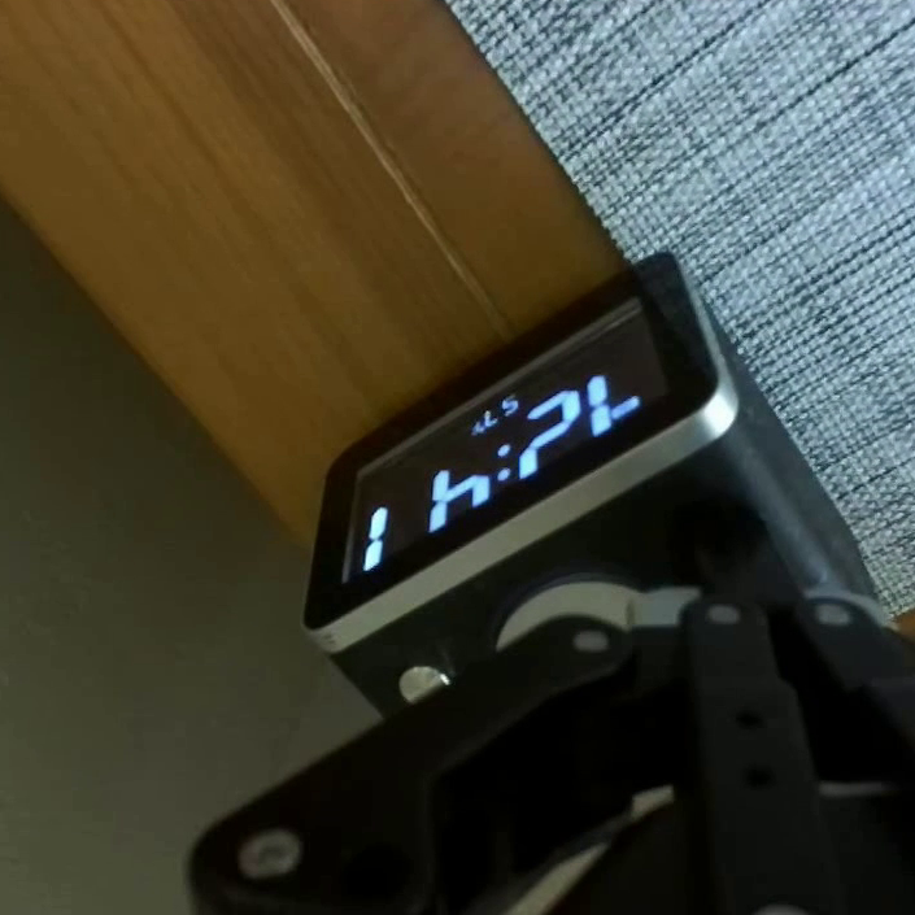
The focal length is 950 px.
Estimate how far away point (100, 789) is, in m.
0.47
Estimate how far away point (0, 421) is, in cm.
48.1
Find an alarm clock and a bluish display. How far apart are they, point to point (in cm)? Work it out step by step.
Alarm clock: at (512, 504), depth ≈ 18.6 cm
Bluish display: at (575, 393), depth ≈ 19.8 cm
Offset across the image ≈ 2.6 cm
Depth offset = 19.8 - 18.6 = 1.2 cm
Straight-line distance = √(offset across the image² + depth offset²) = √(2.6² + 1.2²) = 2.9 cm
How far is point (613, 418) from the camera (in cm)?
18.4
